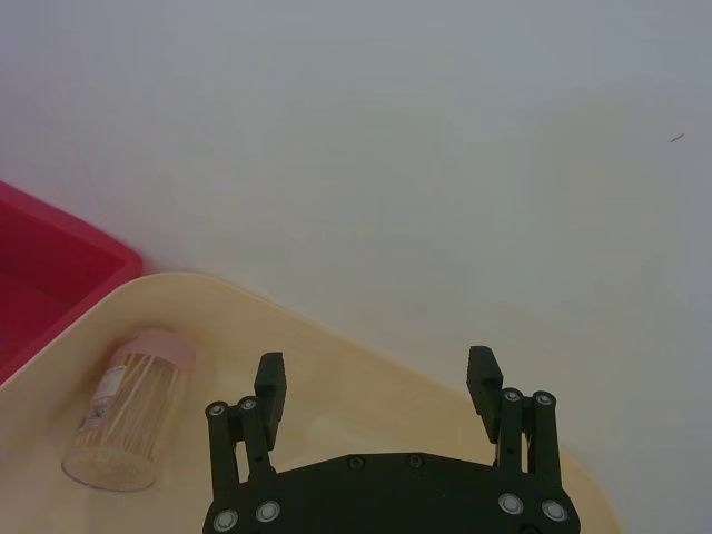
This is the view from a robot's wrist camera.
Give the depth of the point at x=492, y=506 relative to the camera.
9.7 centimetres
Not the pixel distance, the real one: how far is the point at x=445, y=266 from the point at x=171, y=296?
16.1 centimetres
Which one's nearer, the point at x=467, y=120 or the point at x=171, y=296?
the point at x=467, y=120
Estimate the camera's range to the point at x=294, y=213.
26.4 centimetres
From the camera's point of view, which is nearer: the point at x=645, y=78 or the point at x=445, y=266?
the point at x=645, y=78
